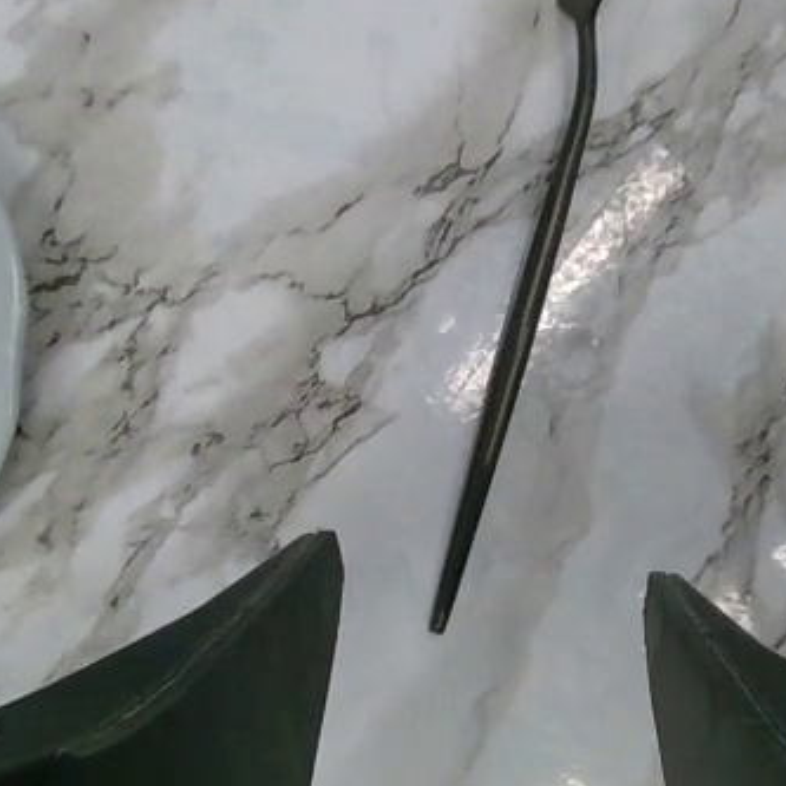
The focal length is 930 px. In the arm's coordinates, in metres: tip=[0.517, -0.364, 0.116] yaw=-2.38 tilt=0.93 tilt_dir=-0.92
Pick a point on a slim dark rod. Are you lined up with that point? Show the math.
Slim dark rod: at (518, 336)
Spot straight below the gripper: (447, 566)
Offset right in the image ≈ 0.018 m
Offset up in the image ≈ 0.059 m
Image right, in the arm's axes = (cos(yaw), sin(yaw)) = (cos(-2.38), sin(-2.38)) = (-0.724, -0.690)
Image up, in the arm's axes = (-sin(yaw), cos(yaw)) = (0.690, -0.724)
Move = offset right · image right + offset up · image up = 0.018 · (-0.724, -0.690) + 0.059 · (0.690, -0.724) = (0.028, -0.055) m
New position = tip + move = (0.517, -0.364) + (0.028, -0.055) = (0.545, -0.419) m
Distance to move = √(0.028² + (-0.055)²) = 0.062 m
Lined up (within 0.02 m)? 0.062 ≥ 0.02, so no
